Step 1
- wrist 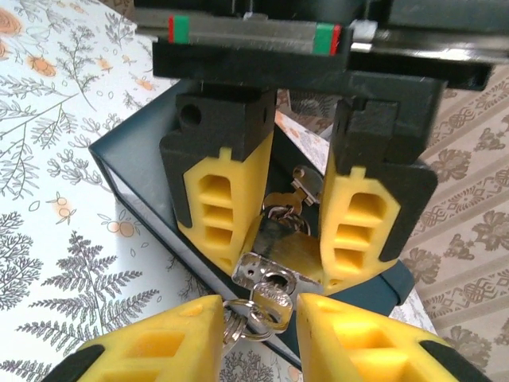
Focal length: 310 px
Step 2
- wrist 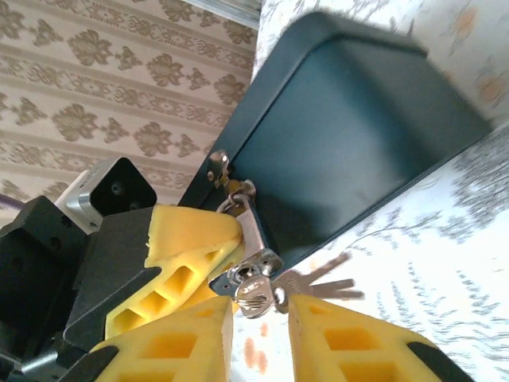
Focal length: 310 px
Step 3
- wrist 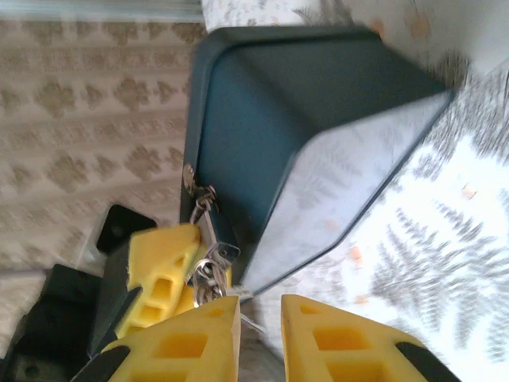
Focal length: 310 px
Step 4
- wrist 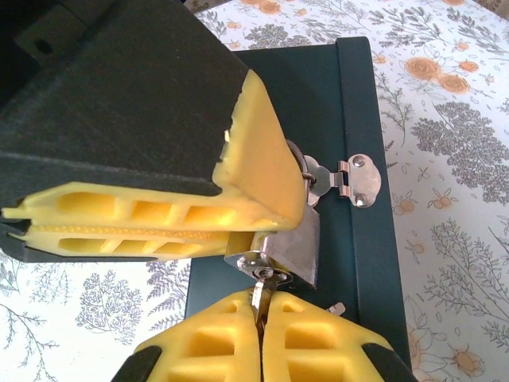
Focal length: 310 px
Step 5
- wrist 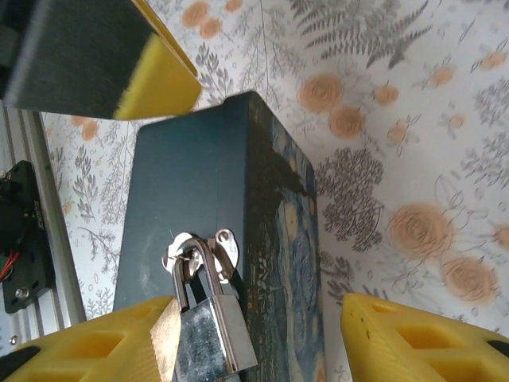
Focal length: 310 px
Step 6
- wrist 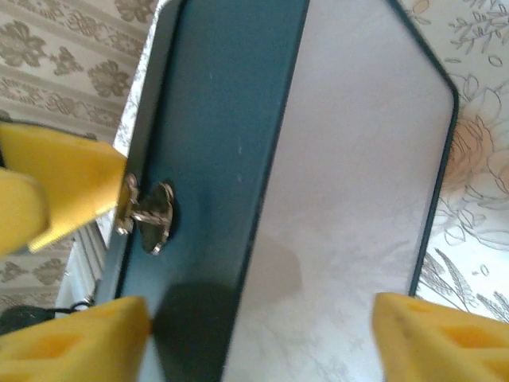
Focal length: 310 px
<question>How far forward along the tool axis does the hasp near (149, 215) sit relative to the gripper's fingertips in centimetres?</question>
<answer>1.2 cm</answer>
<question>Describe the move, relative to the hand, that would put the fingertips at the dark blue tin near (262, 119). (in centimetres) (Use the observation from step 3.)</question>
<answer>0.2 cm to the right, 4.5 cm up, 5.3 cm forward</answer>
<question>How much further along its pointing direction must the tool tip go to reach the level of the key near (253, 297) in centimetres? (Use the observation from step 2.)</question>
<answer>2.1 cm</answer>
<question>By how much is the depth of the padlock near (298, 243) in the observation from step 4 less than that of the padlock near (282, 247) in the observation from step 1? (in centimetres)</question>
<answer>2.2 cm</answer>
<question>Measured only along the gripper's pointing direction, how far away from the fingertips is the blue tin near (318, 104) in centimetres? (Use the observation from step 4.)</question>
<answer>7.9 cm</answer>
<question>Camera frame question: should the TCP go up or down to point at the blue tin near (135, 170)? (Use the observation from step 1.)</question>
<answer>up</answer>
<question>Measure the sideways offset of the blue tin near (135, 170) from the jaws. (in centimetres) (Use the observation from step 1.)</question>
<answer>5.3 cm to the left</answer>
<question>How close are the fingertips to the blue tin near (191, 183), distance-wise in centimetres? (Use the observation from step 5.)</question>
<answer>7.9 cm</answer>
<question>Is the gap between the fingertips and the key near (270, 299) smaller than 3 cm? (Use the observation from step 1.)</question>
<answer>yes</answer>
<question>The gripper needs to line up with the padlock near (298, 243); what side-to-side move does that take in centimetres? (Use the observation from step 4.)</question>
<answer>1.1 cm to the right</answer>
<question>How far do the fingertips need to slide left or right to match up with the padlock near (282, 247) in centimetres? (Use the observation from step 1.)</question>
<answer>0.9 cm to the right</answer>
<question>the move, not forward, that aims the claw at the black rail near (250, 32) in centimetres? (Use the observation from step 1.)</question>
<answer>0.2 cm to the left, 7.5 cm up</answer>
